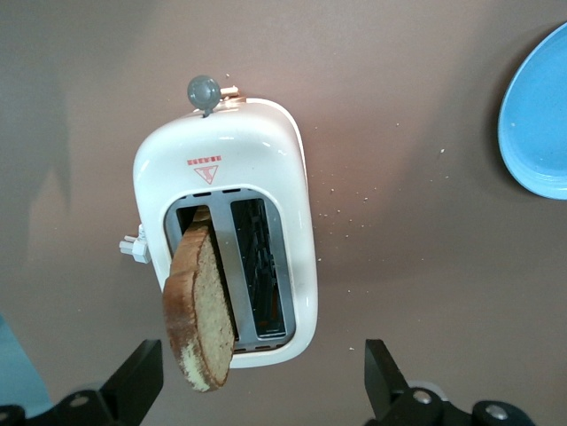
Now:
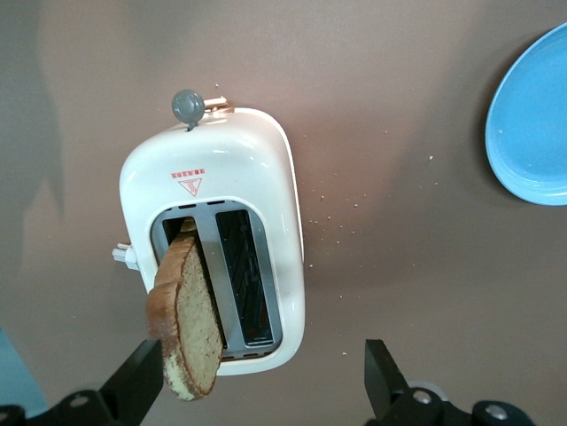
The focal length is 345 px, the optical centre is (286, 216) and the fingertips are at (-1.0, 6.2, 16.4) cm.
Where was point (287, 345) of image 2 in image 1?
[300, 338]
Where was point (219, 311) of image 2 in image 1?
[231, 303]
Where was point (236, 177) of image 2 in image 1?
[252, 164]
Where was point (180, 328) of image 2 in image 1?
[197, 317]
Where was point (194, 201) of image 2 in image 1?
[209, 189]
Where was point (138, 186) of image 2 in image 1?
[152, 174]
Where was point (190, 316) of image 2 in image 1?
[205, 306]
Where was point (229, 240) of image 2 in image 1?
[242, 231]
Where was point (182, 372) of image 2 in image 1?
[198, 362]
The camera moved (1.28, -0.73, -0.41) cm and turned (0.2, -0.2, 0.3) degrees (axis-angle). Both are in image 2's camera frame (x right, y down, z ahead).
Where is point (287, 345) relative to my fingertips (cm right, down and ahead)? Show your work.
Match in image 1: (300, 338)
Lens distortion: small
Corrected for the turn = (300, 338) rotated by (-0.2, 0.2, -0.3) degrees = (302, 339)
Disparity in x = 302 - 287 = 15 px
Pixels from centre = 302 - 286 = 16 px
Depth = (focal length × move right - pixels from centre × move ahead) / disparity = (345 × 1.28 - 16 × (-0.41)) / 15 = (441.6 - (-6.56)) / 15 = 448.16 / 15 = 29.9 cm
Right of the camera = (x - centre x) × depth / focal length = (287 - 286) × 29.9 / 345 = 0.1 cm
Down from the camera = (y - centre y) × depth / focal length = (345 - 216) × 29.9 / 345 = 11.2 cm
From the fingertips = (right, down, depth) - fingertips = (0.1, 11.2, 29.9) - (-1.0, 6.2, 16.4) = (1.1, 5.0, 13.5) cm
Between the fingers? no
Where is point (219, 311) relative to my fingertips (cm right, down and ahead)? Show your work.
Match in image 1: (231, 303)
Lens distortion: small
Corrected for the turn = (231, 303) rotated by (-0.2, 0.2, -0.3) degrees = (233, 305)
Disparity in x = 233 - 219 = 14 px
Pixels from centre = 233 - 286 = -53 px
Depth = (focal length × move right - pixels from centre × move ahead) / disparity = (345 × 1.28 - (-53) × (-0.41)) / 14 = (441.6 - 21.73) / 14 = 419.87 / 14 = 30.0 cm
Right of the camera = (x - centre x) × depth / focal length = (219 - 286) × 30.0 / 345 = -5.8 cm
Down from the camera = (y - centre y) × depth / focal length = (311 - 216) × 30.0 / 345 = 8.3 cm
From the fingertips = (right, down, depth) - fingertips = (-5.8, 8.3, 30.0) - (-1.0, 6.2, 16.4) = (-4.8, 2.1, 13.6) cm
Between the fingers? no
